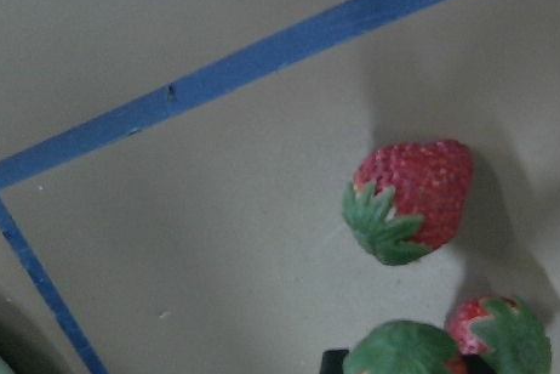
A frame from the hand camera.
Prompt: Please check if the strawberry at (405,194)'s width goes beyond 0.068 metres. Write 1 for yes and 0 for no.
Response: 0

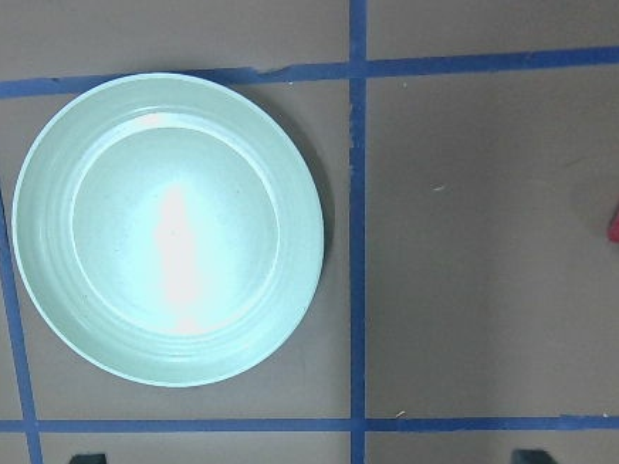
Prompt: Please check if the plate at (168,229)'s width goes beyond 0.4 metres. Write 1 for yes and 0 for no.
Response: 0

